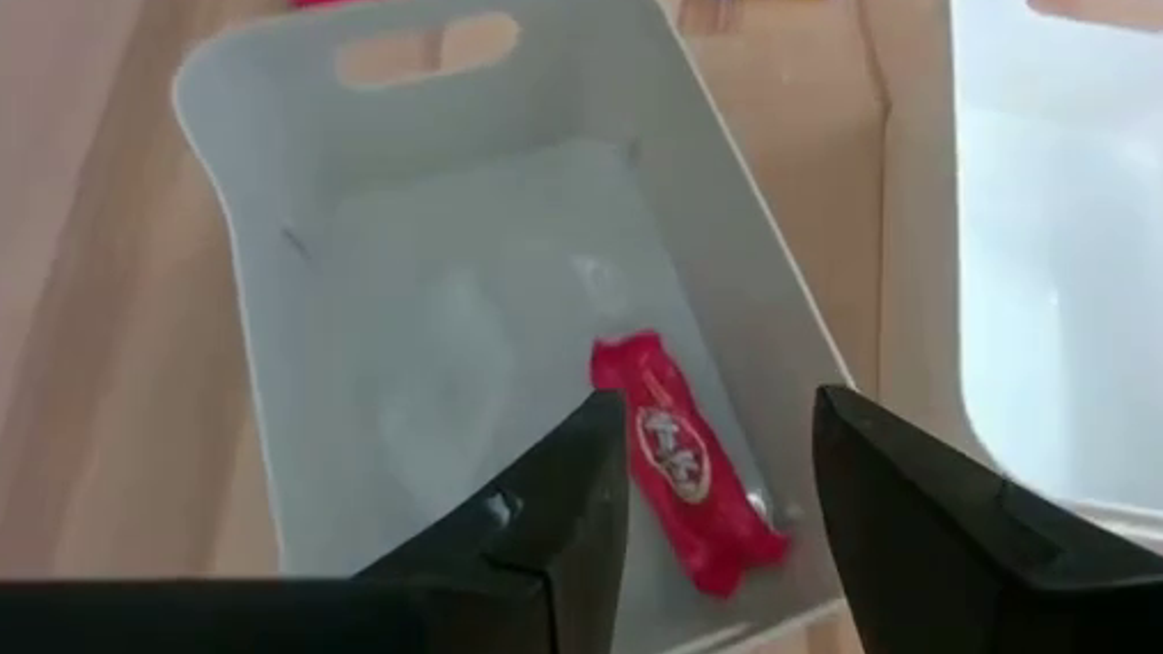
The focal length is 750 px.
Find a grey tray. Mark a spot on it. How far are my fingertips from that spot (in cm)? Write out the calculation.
Where the fingertips would meet: pixel (742, 429), depth: about 10.9 cm
Grey tray: pixel (352, 258), depth: about 26.2 cm
Forward = object depth - fingertip depth = 26.2 - 10.9 = 15.3 cm
Right of the fingertips: about -12.1 cm
Down from the fingertips: about -3.4 cm
Total distance = sqrt(forward^2 + right^2 + down^2) = sqrt(15.3^2 + (-12.1)^2 + (-3.4)^2) = 19.8 cm
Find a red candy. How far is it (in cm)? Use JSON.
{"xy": [682, 494], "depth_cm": 22.1}
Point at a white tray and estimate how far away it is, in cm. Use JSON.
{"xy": [1152, 191], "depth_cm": 30.5}
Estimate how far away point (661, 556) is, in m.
0.224
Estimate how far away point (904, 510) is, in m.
0.079
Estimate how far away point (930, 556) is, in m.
0.073
